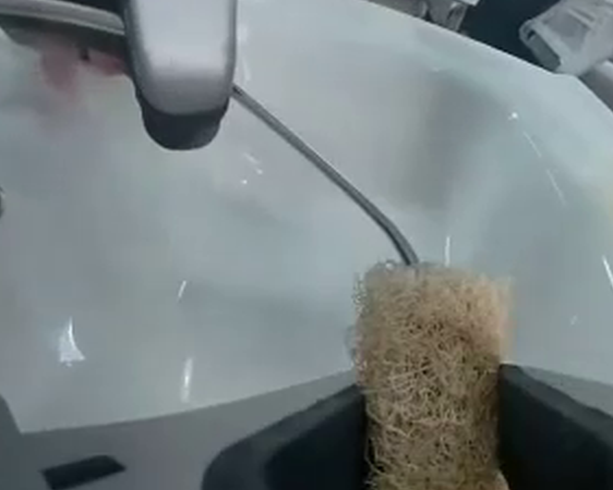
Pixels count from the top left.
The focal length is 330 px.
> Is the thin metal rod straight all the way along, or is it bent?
The thin metal rod is bent near its lower end.
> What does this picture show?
A gripper holds a tan, fibrous scrubber over a glossy white basin, with a grey, faucet-like fitting at the upper left.
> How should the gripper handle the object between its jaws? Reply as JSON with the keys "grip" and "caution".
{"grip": "firm enough to stop it slipping, without crushing it", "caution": "avoid snagging or tearing the loose fibres"}
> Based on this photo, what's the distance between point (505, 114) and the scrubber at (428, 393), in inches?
7.3 inches
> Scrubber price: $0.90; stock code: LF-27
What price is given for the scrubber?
The scrubber's price is $0.90.
